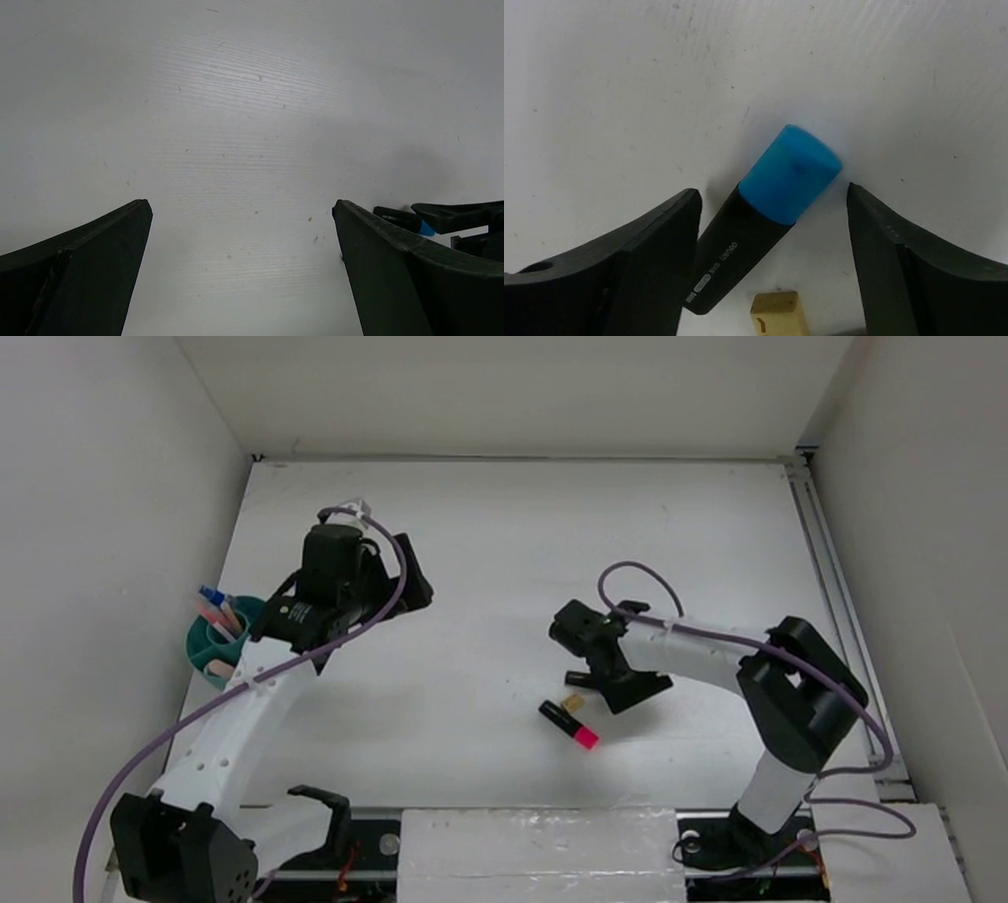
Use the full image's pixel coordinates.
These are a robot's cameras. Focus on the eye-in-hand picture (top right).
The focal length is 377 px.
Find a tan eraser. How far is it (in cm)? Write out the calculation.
Pixel: (780, 325)
Opposite edges: (757, 334), (806, 322)
Span in pixels = √((806 − 757)² + (334 − 322)²) = 50 px
Real span ≈ 2.3 cm
Distance = focal length × real span / span in pixels = 377 × 2.3 / 50 = 17.3 cm
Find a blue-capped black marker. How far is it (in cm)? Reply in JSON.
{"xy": [766, 209], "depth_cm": 14.0}
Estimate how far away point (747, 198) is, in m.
0.141
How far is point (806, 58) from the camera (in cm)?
13.3
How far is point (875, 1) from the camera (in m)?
0.122
